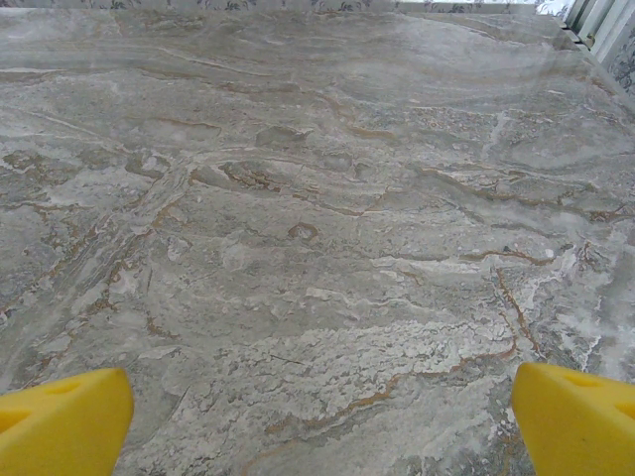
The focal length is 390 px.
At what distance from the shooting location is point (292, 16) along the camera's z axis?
354 mm

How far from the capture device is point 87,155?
0.763 ft

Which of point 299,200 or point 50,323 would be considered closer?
point 50,323

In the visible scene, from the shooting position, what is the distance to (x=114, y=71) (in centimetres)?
29.0

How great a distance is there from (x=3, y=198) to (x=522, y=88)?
1.134 ft

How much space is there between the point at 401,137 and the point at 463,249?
0.299 ft

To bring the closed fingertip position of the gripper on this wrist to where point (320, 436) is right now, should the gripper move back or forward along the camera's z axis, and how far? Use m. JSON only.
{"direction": "forward", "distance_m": 0.047}

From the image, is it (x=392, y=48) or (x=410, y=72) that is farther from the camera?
(x=392, y=48)

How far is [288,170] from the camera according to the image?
0.227m

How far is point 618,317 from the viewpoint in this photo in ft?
0.566

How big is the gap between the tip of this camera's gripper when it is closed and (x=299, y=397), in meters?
0.062

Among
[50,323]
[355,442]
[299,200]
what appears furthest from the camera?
[299,200]

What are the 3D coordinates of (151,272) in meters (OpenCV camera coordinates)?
(-0.079, 0.016, 0.183)

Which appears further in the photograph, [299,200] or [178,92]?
[178,92]

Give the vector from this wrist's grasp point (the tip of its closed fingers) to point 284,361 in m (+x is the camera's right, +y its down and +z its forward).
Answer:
(-0.015, 0.015, 0.064)

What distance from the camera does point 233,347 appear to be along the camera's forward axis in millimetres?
161

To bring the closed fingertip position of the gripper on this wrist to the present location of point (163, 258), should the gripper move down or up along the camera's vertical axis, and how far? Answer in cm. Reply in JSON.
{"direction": "up", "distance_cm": 2.6}

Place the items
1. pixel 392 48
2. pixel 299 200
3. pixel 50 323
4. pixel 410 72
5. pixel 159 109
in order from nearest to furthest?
pixel 50 323 < pixel 299 200 < pixel 159 109 < pixel 410 72 < pixel 392 48

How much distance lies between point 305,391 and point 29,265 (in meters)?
0.145

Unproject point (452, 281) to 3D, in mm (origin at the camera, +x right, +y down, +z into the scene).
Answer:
(63, 20, 183)

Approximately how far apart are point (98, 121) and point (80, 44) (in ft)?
0.382

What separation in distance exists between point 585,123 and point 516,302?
167mm

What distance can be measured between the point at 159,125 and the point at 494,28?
0.304m

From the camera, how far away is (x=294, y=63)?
302 mm

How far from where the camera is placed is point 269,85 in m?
0.282

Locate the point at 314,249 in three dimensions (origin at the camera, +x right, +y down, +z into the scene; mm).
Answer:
(-2, 5, 193)

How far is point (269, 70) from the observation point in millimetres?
295
